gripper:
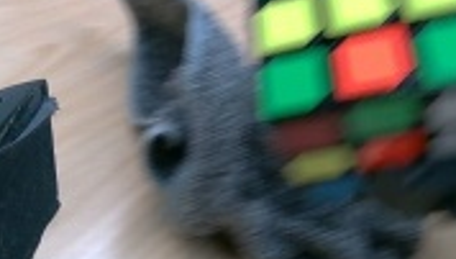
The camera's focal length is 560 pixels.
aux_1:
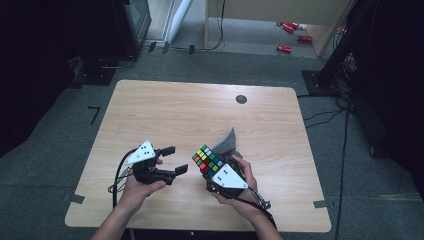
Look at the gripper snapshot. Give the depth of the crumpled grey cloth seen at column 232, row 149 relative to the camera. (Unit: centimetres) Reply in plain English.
The depth is 22.0 cm.
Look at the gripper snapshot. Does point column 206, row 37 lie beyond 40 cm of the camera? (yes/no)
no
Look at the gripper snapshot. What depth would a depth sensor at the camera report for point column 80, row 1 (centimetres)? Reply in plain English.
I'd say 38.2 cm.
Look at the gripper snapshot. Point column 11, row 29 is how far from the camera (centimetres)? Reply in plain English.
That's 33.6 cm.
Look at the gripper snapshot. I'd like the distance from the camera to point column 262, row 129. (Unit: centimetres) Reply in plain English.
Roughly 23.7 cm from the viewpoint.
